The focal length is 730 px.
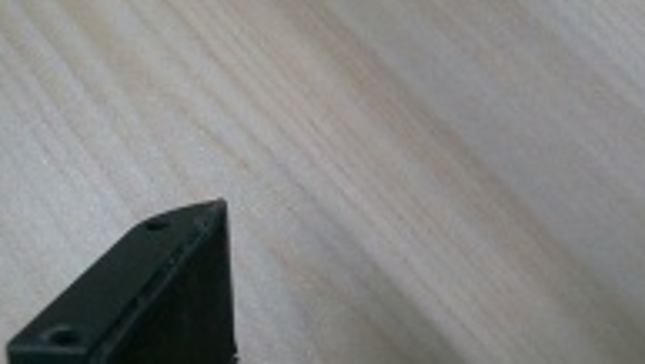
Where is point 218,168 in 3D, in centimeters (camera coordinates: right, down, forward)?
(-1.9, -0.3, 14.5)

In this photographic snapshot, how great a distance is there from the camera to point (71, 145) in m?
0.15

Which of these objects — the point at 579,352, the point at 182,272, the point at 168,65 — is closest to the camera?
the point at 182,272

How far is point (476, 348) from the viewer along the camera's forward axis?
12.5 cm

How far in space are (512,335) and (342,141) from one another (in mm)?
48

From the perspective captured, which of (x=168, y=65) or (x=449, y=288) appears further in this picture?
(x=168, y=65)

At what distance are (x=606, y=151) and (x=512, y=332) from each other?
0.123 ft

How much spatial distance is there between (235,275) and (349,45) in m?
0.05

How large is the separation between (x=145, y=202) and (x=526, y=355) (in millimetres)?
78

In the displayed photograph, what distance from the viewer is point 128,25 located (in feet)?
0.52

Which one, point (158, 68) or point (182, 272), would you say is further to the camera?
point (158, 68)

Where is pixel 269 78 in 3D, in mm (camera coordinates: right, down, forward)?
(-10, -21, 148)

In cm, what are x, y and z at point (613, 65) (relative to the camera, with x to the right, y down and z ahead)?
(5.6, -2.2, 13.3)

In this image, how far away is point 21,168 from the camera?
0.506 ft

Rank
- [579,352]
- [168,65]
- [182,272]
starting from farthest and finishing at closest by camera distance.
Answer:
[168,65] → [579,352] → [182,272]

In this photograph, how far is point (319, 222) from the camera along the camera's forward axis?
138 millimetres

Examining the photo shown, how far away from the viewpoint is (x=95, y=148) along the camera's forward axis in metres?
0.15

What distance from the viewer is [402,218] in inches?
5.28

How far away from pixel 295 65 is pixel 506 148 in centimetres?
4.5

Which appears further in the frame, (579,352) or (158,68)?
(158,68)

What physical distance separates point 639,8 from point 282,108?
0.07 metres

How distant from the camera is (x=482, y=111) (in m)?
0.14

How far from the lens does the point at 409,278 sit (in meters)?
0.13
